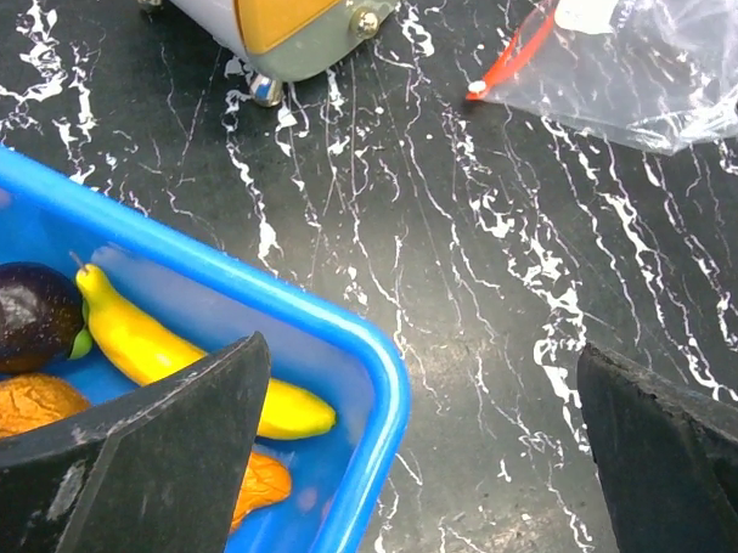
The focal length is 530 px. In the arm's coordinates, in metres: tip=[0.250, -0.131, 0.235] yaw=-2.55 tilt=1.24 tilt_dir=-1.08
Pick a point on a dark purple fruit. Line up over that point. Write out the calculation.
Dark purple fruit: at (22, 332)
Spot straight below the gripper: (345, 415)
Gap right in the picture ≈ -0.173 m
Gap up in the picture ≈ 0.038 m
Picture right, in the arm's axes = (cos(yaw), sin(yaw)) = (cos(-2.55), sin(-2.55)) = (-0.830, -0.558)
Picture up, in the arm's axes = (-sin(yaw), cos(yaw)) = (0.558, -0.830)
Move = gap right × picture right + gap up × picture up = -0.173 × (-0.830, -0.558) + 0.038 × (0.558, -0.830) = (0.165, 0.065) m
Target = tip + move = (0.250, -0.131) + (0.165, 0.065) = (0.415, -0.066) m
Length of the move = √(0.165² + 0.065²) = 0.177 m
Lined up before moving (within 0.02 m)? 0.177 ≥ 0.02, so no
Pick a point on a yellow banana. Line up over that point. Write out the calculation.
Yellow banana: at (147, 353)
Spot straight below the gripper: (345, 415)
Gap right in the picture ≈ -0.114 m
Gap up in the picture ≈ 0.035 m
Picture right, in the arm's axes = (cos(yaw), sin(yaw)) = (cos(-2.55), sin(-2.55)) = (-0.830, -0.558)
Picture up, in the arm's axes = (-sin(yaw), cos(yaw)) = (0.558, -0.830)
Move = gap right × picture right + gap up × picture up = -0.114 × (-0.830, -0.558) + 0.035 × (0.558, -0.830) = (0.114, 0.035) m
Target = tip + move = (0.250, -0.131) + (0.114, 0.035) = (0.364, -0.096) m
Length of the move = √(0.114² + 0.035²) = 0.119 m
Lined up before moving (within 0.02 m)? 0.119 ≥ 0.02, so no
